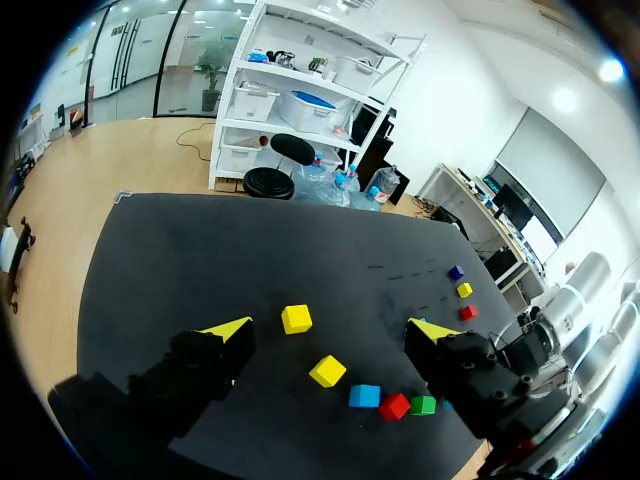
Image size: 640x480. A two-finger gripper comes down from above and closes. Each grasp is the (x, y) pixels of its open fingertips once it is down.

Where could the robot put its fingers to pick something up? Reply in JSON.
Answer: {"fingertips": [[361, 422], [364, 372]]}

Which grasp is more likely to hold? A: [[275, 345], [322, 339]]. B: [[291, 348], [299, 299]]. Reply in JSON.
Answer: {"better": "B", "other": "misses"}

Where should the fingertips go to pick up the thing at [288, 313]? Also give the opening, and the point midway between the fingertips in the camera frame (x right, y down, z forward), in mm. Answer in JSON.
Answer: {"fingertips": [[272, 324], [314, 320]], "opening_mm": 62, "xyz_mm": [-48, 106, 272]}

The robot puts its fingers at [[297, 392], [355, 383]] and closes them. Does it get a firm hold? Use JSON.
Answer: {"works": false, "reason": "slips"}

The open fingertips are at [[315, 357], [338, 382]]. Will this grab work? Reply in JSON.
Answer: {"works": true}

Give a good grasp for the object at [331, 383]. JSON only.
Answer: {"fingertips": [[309, 359], [338, 384]]}

